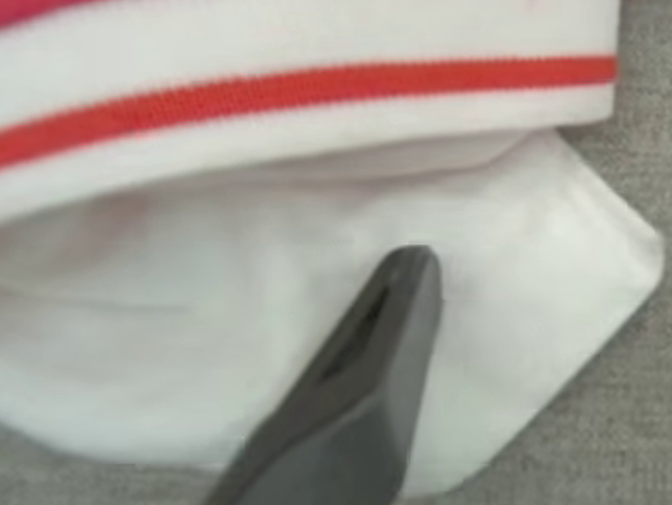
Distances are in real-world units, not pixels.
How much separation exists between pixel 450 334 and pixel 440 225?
1.4 cm

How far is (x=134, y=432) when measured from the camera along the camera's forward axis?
119 mm

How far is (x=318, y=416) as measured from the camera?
3.34 inches

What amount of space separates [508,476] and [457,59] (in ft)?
0.17

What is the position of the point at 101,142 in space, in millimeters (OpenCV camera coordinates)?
(-21, -11, 89)

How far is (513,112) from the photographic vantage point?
93 millimetres

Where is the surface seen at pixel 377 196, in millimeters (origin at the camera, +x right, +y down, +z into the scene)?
(5, -7, 111)

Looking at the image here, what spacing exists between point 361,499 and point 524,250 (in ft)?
0.12

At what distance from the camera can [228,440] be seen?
115mm

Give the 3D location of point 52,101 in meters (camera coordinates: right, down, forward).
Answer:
(-0.026, -0.014, 0.089)

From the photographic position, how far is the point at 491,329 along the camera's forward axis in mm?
107

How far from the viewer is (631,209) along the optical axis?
105 millimetres

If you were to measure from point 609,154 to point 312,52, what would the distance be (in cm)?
4.6

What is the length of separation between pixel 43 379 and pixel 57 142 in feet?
0.14

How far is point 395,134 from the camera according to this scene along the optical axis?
0.293 ft

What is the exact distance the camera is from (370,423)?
8.6cm

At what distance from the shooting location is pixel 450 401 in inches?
4.24

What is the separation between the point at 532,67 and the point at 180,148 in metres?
0.04
